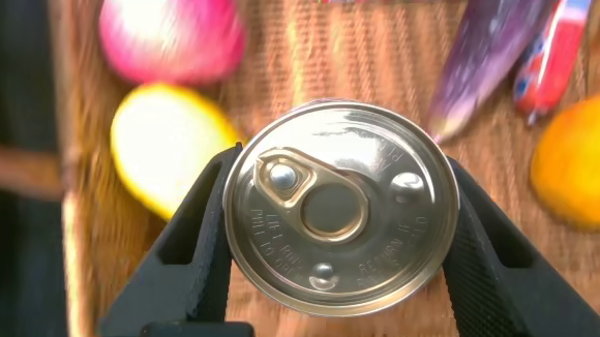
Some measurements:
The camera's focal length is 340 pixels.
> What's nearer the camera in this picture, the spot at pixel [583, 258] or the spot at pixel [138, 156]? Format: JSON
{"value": "spot at pixel [138, 156]"}
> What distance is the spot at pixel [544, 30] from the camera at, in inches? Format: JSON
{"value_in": 7.4}
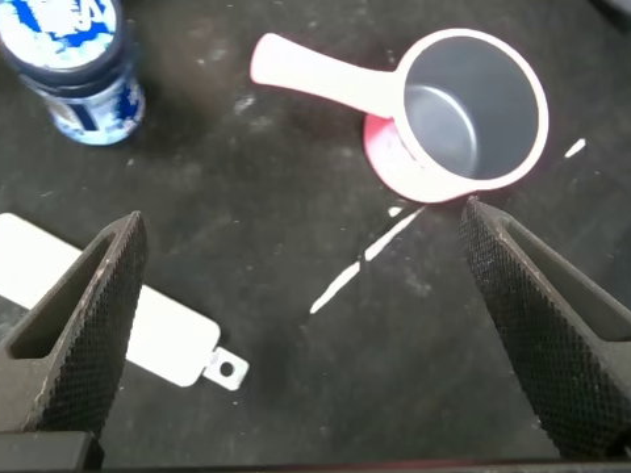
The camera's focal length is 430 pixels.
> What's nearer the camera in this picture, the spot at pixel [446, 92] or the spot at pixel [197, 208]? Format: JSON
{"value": "spot at pixel [197, 208]"}
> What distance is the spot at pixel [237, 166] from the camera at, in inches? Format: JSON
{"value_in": 9.6}
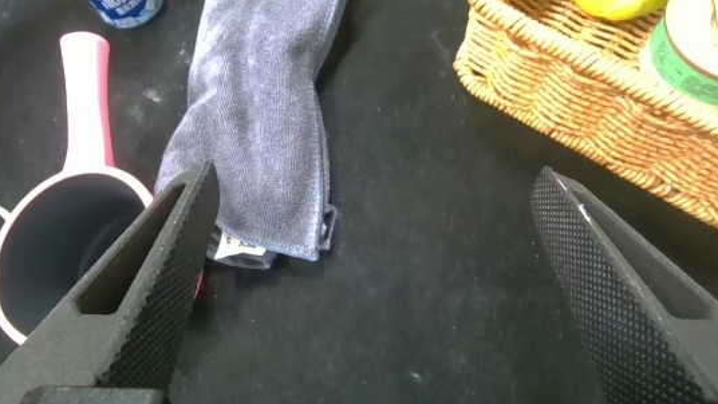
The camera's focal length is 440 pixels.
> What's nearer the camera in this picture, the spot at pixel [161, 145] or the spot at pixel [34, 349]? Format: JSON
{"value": "spot at pixel [34, 349]"}
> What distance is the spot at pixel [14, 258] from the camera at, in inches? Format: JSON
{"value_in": 8.1}
